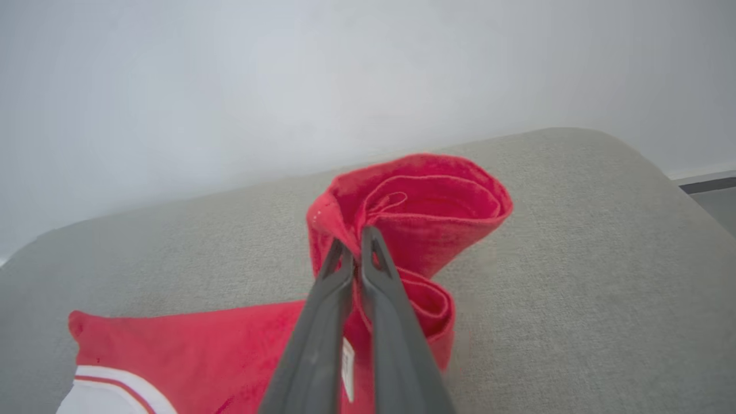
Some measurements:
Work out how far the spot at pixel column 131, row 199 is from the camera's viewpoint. 0.641 meters.
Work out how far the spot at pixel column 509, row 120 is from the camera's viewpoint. 0.489 meters.
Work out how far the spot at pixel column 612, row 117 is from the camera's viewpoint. 0.475 meters.
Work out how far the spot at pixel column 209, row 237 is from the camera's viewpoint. 0.364 meters.
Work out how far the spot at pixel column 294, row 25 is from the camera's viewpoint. 0.397 meters.
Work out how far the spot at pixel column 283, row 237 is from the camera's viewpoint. 0.330 meters.
